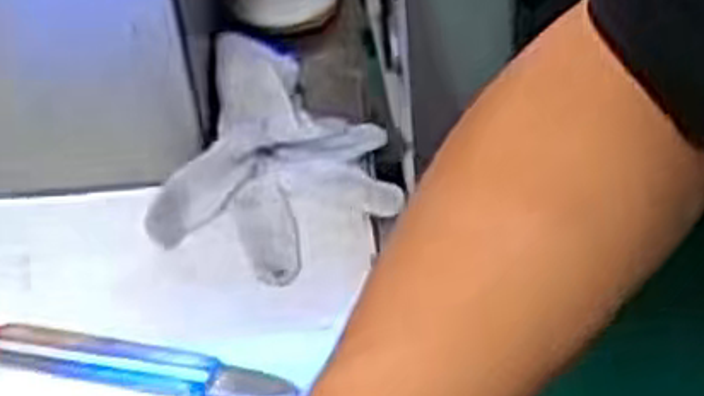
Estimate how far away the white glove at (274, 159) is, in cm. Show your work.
Edge pixels: (215, 132), (401, 209)
Actual size ≈ 11.1 cm
Size in pixels = sqrt((401 - 215)^2 + (209 - 132)^2) = 201 px
Focal length ≈ 1240 px
Depth = focal length * actual size / size in pixels = 1240 * 11.1 / 201 = 68.5 cm
